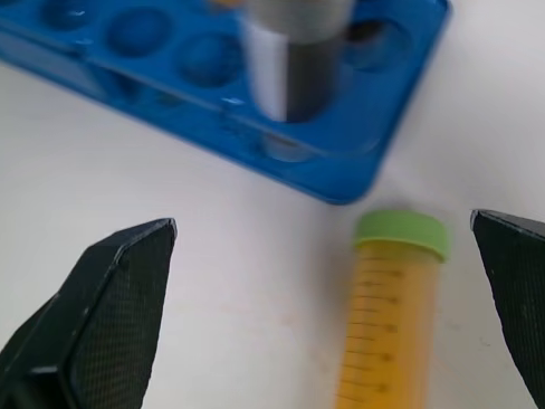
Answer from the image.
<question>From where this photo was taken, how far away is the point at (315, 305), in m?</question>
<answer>0.179 meters.</answer>
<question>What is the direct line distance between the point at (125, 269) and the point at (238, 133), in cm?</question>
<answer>13.3 centimeters.</answer>
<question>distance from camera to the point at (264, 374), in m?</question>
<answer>0.172 meters.</answer>
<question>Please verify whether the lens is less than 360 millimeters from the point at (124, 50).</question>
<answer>Yes.</answer>
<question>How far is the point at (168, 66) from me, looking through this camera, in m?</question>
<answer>0.170 meters.</answer>
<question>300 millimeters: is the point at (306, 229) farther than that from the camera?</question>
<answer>No.</answer>
